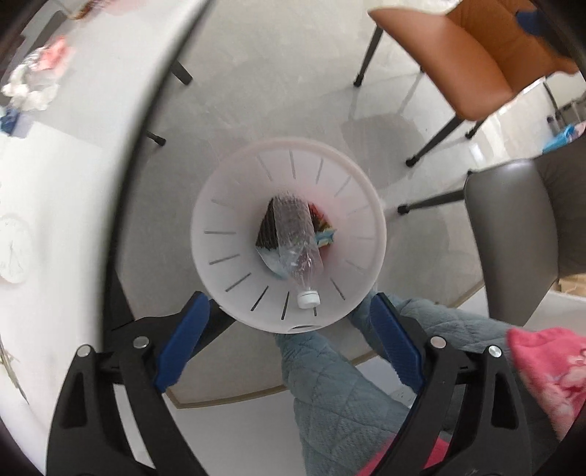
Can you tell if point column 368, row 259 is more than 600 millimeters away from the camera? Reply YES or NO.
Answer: NO.
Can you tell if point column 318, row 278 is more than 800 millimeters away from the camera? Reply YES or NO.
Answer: NO.
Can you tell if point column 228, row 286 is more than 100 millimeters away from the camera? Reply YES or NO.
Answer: YES.
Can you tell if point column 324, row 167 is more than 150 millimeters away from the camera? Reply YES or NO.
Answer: YES.
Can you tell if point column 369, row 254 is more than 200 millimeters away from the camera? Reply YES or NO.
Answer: YES.
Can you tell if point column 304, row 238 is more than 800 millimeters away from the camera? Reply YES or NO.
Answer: NO.
